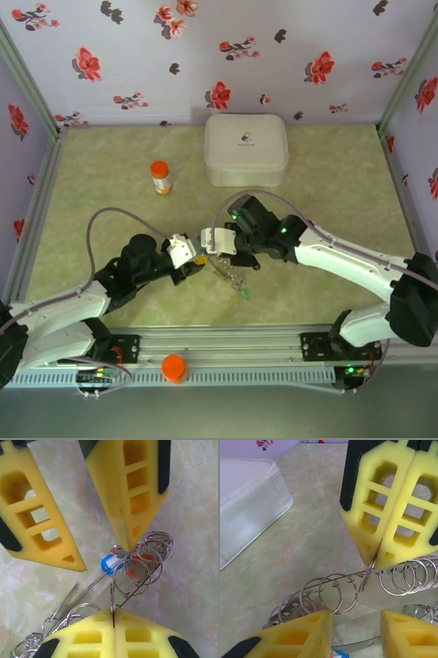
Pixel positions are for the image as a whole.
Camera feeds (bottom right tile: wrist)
* **Vertical direction from the tool axis to the flat silver key blade at (358, 631) in wrist view:** Down
* **fingertips to the flat silver key blade at (358, 631) along approach axis:** 0.071 m
